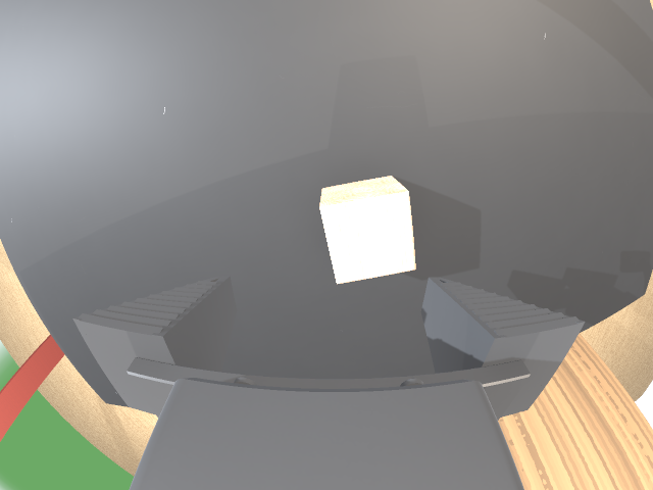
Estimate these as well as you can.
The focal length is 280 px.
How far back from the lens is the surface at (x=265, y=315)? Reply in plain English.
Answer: Roughly 292 millimeters from the viewpoint.
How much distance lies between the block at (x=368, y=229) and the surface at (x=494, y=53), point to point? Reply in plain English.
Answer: roughly 199 millimeters
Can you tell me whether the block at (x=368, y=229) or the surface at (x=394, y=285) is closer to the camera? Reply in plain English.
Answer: The block at (x=368, y=229) is in front.
